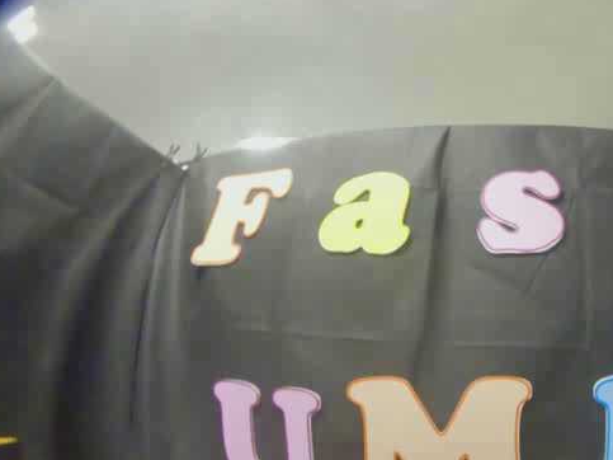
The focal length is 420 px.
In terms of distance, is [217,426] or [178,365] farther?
[178,365]

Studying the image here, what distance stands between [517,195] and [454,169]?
0.186 m

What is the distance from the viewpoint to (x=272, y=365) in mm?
875

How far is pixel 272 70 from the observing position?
7.466 feet

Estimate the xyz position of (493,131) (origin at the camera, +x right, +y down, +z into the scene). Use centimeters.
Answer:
(50.1, -34.3, 107.4)

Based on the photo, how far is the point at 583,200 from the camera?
83.0 centimetres

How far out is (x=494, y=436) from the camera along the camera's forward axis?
1.997 feet

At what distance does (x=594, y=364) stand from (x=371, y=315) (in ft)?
1.593

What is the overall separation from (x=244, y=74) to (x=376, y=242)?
1.828 m

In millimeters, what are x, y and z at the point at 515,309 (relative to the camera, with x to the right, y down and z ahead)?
(424, 180, 736)

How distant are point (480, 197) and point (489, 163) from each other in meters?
0.142

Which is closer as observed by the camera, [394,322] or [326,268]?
[394,322]

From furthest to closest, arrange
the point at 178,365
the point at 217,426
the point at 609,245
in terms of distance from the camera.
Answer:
the point at 178,365 → the point at 217,426 → the point at 609,245

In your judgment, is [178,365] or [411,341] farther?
[178,365]

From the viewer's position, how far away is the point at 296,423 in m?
0.780

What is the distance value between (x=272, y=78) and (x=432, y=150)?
5.284 feet

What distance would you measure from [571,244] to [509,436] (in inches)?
19.99

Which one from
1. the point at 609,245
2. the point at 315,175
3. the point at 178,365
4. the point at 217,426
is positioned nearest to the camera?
the point at 609,245

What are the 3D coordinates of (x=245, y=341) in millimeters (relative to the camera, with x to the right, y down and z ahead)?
(-155, 277, 933)

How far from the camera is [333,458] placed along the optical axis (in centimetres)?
71.9

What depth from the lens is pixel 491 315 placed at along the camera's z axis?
75.0 cm

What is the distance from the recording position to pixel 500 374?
2.209 feet

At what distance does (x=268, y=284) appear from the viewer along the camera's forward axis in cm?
99.4
